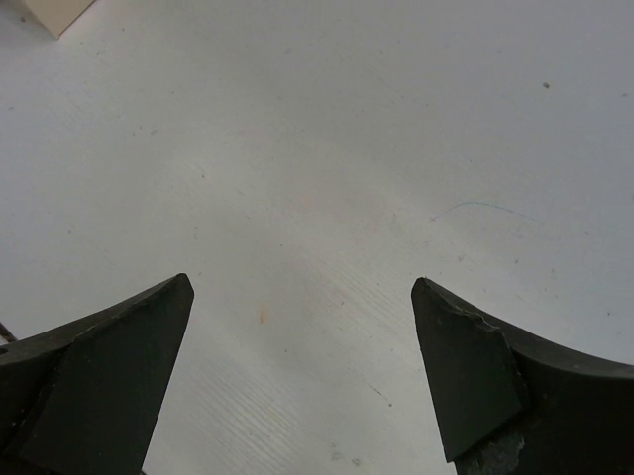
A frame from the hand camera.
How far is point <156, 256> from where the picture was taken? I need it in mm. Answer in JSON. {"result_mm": 328}
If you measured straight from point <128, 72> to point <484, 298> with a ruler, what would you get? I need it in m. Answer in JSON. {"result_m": 0.390}
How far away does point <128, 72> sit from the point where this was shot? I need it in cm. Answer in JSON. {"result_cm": 37.6}
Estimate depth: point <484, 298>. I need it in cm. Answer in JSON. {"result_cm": 31.5}
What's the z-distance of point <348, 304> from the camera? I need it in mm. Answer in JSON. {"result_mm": 316}
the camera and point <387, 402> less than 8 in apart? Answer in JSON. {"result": false}
